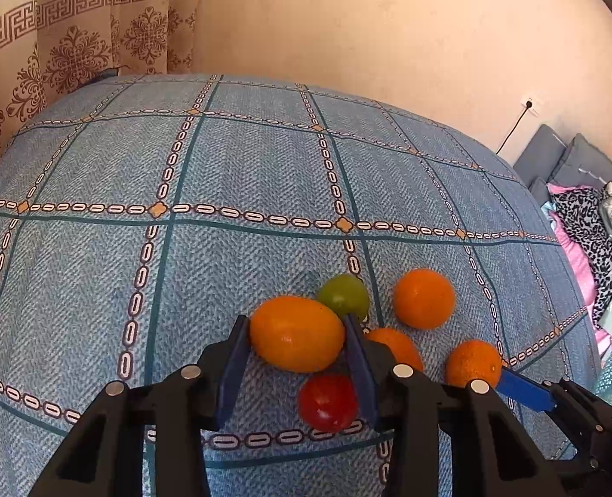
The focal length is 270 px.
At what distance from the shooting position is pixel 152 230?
140 mm

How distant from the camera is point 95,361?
0.09 metres

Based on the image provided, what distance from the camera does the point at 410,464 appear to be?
0.04m

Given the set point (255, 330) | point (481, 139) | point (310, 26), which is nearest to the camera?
point (255, 330)

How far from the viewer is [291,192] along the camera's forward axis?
19.0 cm

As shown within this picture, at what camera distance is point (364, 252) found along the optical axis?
6.97 inches

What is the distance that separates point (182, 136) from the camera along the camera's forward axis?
0.19 metres

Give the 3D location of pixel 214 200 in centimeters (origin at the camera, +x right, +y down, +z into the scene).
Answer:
(-5.9, -3.1, 16.3)

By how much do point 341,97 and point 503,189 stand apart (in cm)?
28.3

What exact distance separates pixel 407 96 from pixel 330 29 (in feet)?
1.36

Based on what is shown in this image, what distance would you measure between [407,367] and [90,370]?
0.14 m

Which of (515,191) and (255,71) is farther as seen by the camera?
(255,71)

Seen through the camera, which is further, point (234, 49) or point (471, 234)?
point (234, 49)

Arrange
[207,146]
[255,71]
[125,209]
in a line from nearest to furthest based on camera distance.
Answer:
[125,209]
[207,146]
[255,71]

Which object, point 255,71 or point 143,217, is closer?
point 143,217

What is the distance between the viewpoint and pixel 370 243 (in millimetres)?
183

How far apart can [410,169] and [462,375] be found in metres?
0.21

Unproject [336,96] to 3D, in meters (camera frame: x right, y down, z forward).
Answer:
(0.047, -0.228, 0.348)

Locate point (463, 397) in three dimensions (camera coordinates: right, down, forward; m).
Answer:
(0.051, 0.047, 0.063)

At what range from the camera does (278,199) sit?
182 mm

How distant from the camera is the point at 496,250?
0.23 metres

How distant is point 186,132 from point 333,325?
0.20m

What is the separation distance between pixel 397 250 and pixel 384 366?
0.12 m
